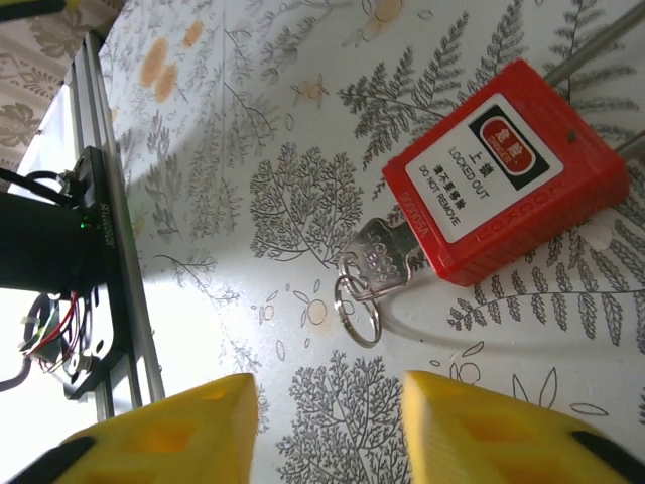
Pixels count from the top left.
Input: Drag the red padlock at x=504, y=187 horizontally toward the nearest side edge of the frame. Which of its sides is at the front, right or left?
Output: right
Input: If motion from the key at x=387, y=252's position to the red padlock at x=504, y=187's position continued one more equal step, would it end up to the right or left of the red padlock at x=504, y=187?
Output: right
